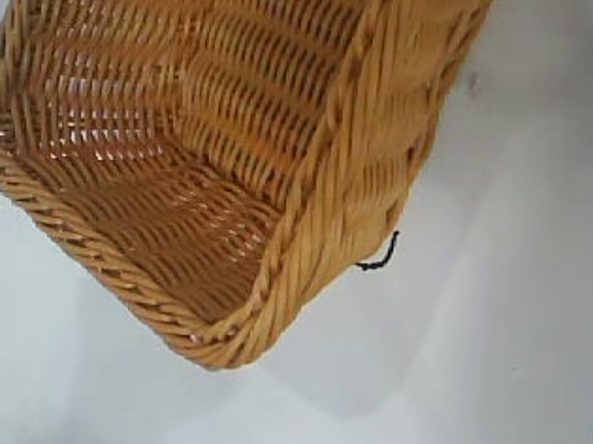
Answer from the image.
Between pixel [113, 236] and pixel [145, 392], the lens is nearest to pixel [113, 236].
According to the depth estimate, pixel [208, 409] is 455 millimetres from the camera.
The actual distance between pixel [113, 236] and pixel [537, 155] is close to 157 millimetres.
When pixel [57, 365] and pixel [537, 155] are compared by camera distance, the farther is pixel [57, 365].
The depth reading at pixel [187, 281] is 342 millimetres.
